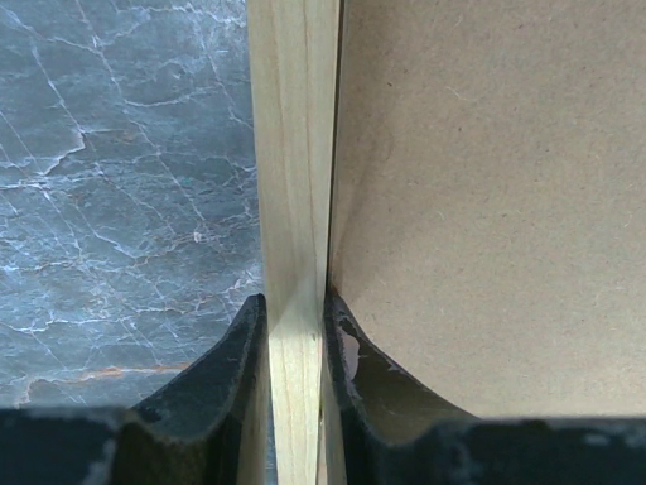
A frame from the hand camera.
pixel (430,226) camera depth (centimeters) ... 12.8
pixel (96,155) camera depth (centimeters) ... 12.8
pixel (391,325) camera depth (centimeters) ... 15.5
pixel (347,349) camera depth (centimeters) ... 10.3
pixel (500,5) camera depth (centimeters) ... 9.2
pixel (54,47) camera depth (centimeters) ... 10.9
